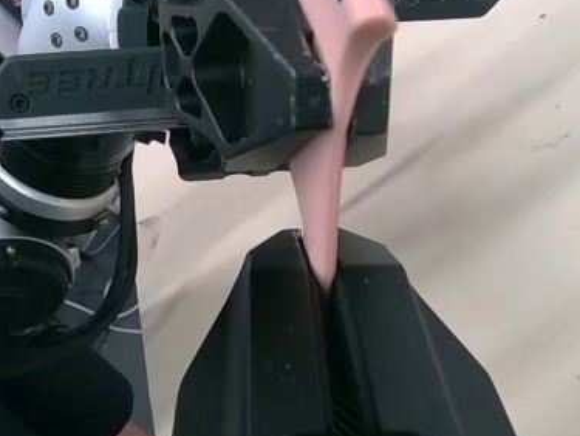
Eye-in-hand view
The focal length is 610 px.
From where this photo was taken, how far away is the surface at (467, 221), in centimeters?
about 26 centimeters
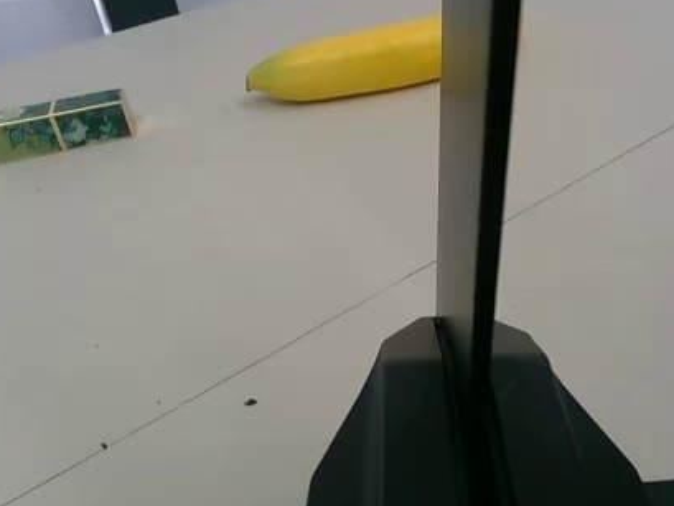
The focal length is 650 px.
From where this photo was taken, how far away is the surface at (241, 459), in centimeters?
about 18 centimeters
